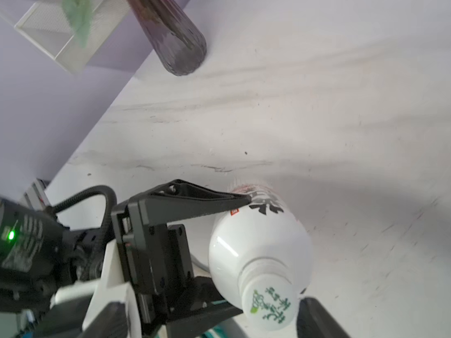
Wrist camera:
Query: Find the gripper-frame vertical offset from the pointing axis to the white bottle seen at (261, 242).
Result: down by 3.7 cm
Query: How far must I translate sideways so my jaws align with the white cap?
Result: right by 3.1 cm
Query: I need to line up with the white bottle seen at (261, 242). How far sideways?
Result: right by 3.2 cm
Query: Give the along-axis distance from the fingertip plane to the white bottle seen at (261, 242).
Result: 7.4 cm
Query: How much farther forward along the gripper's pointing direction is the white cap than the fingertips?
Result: 3.6 cm
